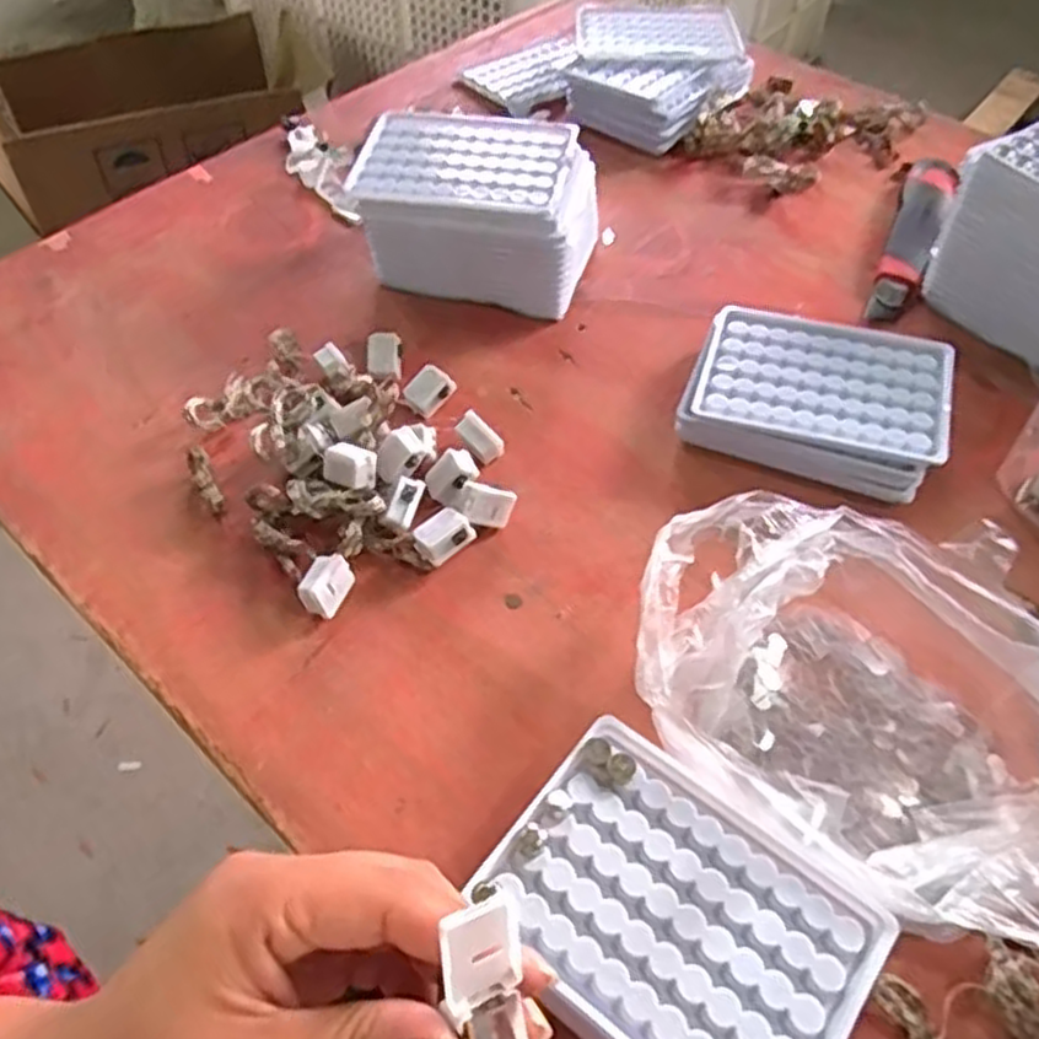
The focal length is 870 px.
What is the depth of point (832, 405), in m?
0.474
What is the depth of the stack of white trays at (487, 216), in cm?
56.3
